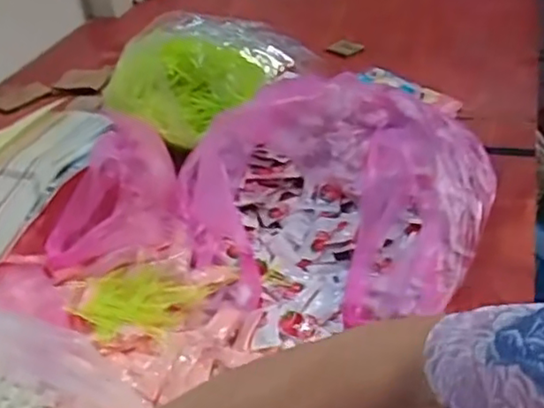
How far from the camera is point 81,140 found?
2.511 ft

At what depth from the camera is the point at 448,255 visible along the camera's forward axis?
589mm

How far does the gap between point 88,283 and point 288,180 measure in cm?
25.2

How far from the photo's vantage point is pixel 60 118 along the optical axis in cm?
82.7

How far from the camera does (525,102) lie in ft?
3.304

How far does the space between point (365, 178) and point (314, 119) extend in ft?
0.333

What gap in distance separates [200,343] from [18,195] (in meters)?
0.279

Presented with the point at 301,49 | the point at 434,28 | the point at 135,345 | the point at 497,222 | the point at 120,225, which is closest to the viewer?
the point at 135,345

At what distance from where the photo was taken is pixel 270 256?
2.194 feet

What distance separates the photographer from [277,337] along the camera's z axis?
566mm

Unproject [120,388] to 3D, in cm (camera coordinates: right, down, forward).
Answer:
(-12.2, 14.9, 51.9)

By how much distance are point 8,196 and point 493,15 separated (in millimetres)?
882

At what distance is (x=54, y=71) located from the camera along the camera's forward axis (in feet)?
4.079

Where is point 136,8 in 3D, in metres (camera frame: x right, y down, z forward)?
(-0.326, -0.471, 1.547)

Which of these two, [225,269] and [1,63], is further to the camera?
[1,63]

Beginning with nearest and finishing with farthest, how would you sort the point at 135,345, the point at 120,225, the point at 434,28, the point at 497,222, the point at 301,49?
the point at 135,345 → the point at 120,225 → the point at 497,222 → the point at 301,49 → the point at 434,28

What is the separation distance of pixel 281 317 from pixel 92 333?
0.167 m

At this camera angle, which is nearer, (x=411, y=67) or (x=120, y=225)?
(x=120, y=225)

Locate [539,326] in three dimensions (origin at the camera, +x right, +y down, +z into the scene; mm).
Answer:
(115, 53, 278)

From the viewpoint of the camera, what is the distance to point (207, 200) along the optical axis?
60.1 centimetres

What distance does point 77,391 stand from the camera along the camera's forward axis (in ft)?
1.687

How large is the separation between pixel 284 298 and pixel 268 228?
0.117 m

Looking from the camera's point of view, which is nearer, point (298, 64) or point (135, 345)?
point (135, 345)
